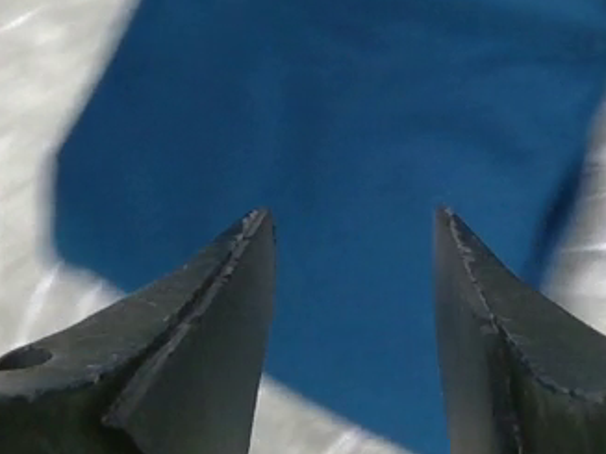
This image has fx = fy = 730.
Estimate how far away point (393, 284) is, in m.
0.259
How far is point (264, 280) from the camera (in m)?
0.134
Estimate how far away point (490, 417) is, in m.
0.070
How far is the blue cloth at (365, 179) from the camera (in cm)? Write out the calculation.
Actual size ≈ 19.7 cm
Endpoints: (89, 102), (560, 234)
Size in pixels = √((560 − 89)² + (234 − 102)²) = 489 px
Depth = focal length × actual size ÷ size in pixels = 730 × 19.7 ÷ 489 = 29.4 cm
